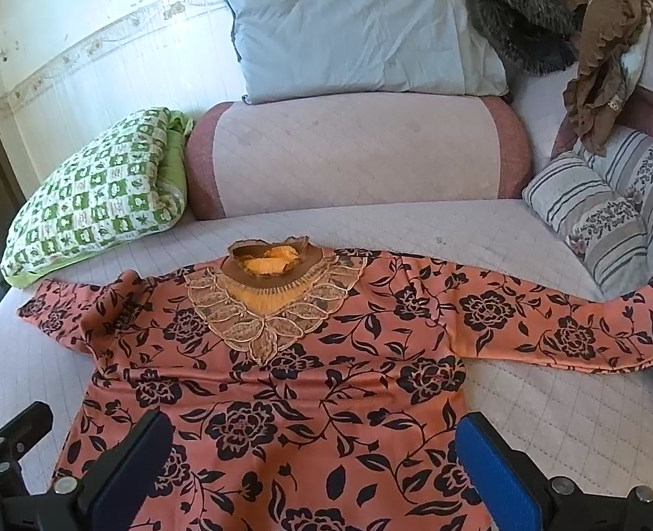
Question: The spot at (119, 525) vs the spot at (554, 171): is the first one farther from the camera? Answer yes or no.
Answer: no

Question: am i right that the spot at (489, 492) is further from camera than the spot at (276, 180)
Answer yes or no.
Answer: no

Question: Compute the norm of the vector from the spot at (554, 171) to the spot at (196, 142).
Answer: 0.777 m

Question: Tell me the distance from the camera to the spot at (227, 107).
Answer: 0.760 m

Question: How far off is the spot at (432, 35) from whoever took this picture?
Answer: 0.605 m

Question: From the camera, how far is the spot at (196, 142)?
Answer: 0.720 m

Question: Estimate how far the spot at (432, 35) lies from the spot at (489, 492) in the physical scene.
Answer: 0.808 m

